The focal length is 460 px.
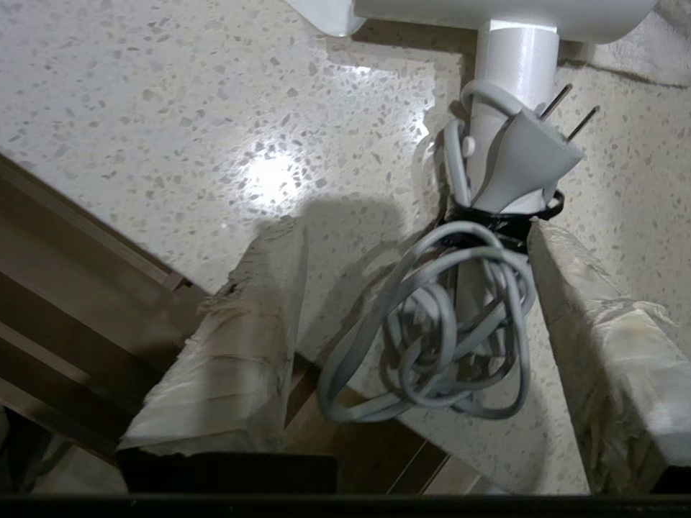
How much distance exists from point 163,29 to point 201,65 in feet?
0.066

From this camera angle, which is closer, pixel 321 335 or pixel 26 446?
pixel 321 335

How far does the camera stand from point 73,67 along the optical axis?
0.192m

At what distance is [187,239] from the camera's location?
0.658ft

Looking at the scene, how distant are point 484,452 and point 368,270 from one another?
0.117m

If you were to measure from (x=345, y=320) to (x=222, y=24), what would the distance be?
0.452ft

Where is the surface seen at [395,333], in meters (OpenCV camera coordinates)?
(0.023, 0.035, 0.215)

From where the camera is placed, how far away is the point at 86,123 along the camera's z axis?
0.194 m

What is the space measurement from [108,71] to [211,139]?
4.7cm

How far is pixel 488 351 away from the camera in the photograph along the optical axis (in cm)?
21.2

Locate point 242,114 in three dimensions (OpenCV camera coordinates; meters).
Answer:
(-0.043, -0.061, 0.199)

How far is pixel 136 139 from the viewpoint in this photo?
196 mm

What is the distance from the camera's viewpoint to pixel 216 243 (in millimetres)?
201

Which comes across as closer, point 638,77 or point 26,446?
point 638,77

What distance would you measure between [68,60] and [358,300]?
15.4 centimetres

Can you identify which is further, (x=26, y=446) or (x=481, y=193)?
(x=26, y=446)

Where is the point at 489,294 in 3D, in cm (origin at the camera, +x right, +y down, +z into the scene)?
(6.3, 1.6, 19.9)

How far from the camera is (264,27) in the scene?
0.649ft

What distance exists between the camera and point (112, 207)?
0.197 m

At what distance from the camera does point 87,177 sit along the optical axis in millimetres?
195

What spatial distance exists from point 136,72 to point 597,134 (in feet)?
0.718
